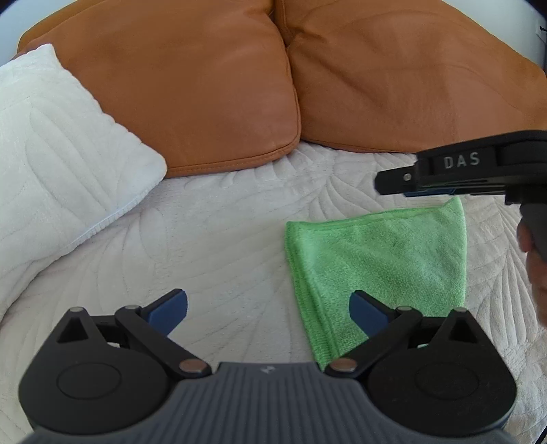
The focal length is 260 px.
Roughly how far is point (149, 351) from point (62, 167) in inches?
8.15

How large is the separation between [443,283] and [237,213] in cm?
20.6

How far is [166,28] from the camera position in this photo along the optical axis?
26.5cm

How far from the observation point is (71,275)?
189 millimetres

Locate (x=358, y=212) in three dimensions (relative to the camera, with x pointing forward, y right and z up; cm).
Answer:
(26.1, 9.4, 1.9)

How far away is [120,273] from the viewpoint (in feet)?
0.655

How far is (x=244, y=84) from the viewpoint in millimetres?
291

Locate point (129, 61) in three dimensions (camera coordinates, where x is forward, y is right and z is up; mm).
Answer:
(267, -202, 244)

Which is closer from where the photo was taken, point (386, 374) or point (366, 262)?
point (386, 374)

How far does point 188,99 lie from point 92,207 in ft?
0.576

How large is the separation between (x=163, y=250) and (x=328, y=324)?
156 mm

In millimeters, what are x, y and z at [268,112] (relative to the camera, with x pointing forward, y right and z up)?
(304, -1, 152)

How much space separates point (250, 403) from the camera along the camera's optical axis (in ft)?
0.153

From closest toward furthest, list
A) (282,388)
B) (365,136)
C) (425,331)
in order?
1. (282,388)
2. (425,331)
3. (365,136)

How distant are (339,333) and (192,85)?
12.43 inches

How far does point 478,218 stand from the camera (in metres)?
0.250

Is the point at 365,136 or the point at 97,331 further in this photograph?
the point at 365,136

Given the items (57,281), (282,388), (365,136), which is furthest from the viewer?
(365,136)

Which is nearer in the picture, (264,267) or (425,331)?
(425,331)

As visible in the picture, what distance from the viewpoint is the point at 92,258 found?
20.7 cm

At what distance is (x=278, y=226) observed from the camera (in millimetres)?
244

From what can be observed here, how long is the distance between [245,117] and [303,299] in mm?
228

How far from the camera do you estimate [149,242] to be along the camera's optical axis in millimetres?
229
